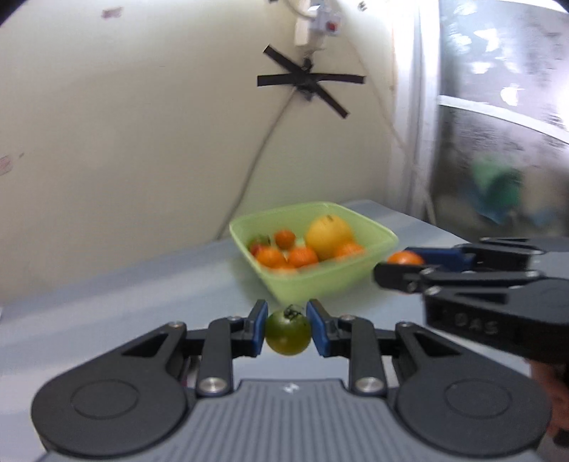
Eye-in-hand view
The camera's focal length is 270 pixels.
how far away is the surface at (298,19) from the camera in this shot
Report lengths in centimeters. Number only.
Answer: 30.7
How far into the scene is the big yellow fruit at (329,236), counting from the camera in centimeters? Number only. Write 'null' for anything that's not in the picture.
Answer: 32.1
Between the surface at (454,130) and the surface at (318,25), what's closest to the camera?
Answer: surface at (318,25)
